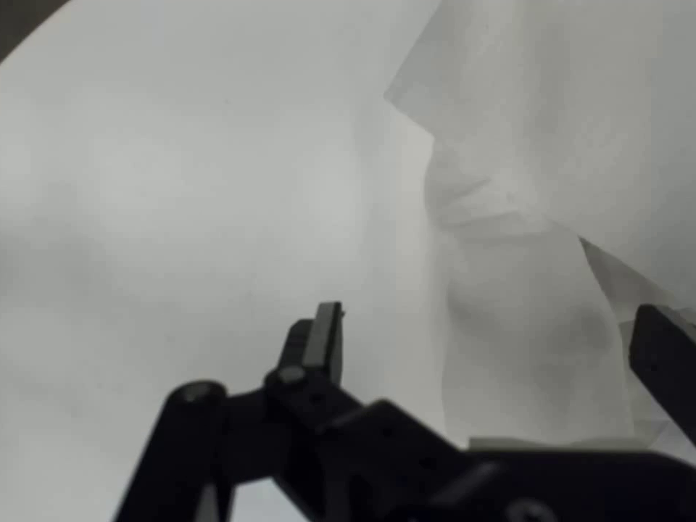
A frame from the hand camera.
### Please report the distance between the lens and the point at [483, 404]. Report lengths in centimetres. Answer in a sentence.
The point at [483, 404] is at a depth of 24.7 cm.

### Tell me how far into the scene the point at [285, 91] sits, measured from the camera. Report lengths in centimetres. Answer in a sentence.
The depth of the point at [285, 91] is 27.1 cm.

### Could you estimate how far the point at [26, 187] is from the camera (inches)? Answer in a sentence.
In camera coordinates, the point at [26, 187] has a depth of 13.0 in.

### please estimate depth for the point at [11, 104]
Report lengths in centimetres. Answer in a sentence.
The point at [11, 104] has a depth from the camera of 32.6 cm.

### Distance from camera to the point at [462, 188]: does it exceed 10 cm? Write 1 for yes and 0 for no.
1

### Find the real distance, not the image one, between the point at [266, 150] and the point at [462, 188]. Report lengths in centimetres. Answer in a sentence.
The Euclidean distance from the point at [266, 150] to the point at [462, 188] measures 10.4 cm.

